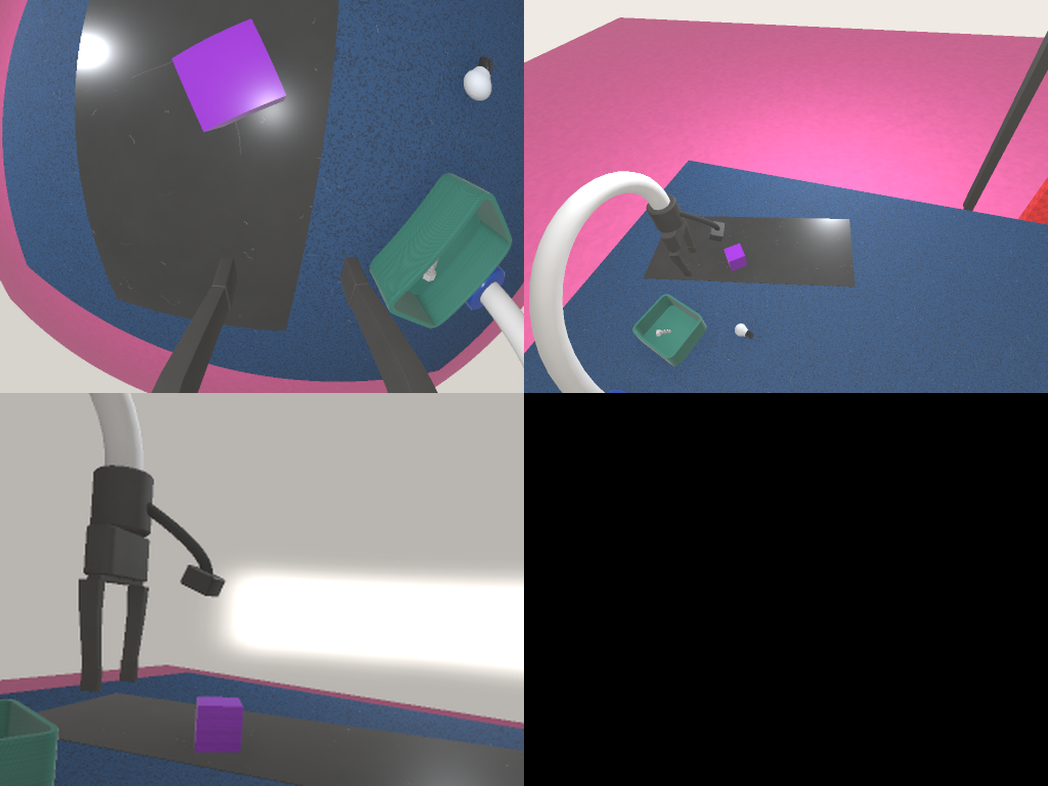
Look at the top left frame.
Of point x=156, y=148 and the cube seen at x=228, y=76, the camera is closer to the cube seen at x=228, y=76.
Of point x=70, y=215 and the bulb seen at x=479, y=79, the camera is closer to the bulb seen at x=479, y=79.
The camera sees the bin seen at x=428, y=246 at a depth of 15 cm.
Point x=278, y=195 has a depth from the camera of 19 cm.
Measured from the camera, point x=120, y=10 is 13 cm away.
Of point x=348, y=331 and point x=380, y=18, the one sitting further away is point x=348, y=331.
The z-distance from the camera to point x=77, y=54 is 15 cm.
